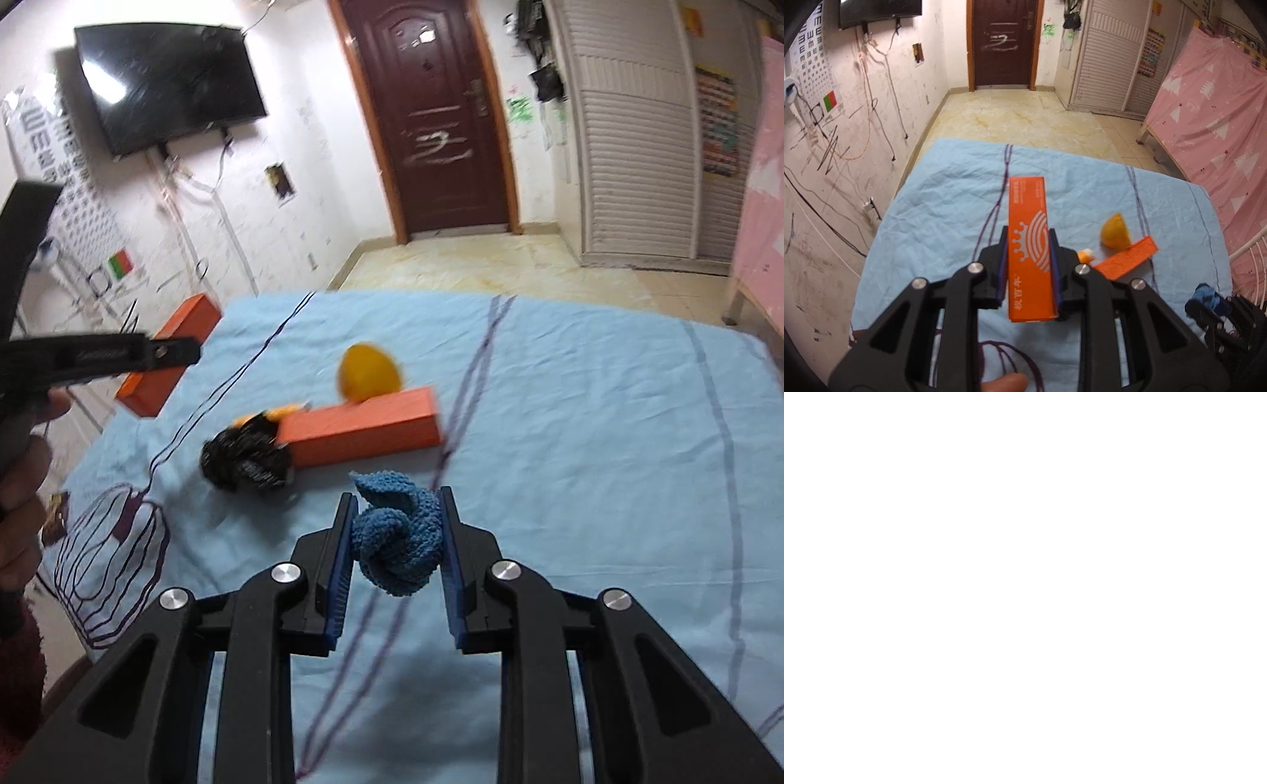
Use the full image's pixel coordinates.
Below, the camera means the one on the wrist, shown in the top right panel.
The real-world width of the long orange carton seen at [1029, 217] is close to 2 centimetres.
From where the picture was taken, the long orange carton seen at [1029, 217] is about 11 centimetres away.
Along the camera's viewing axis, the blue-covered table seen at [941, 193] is 23 centimetres out.
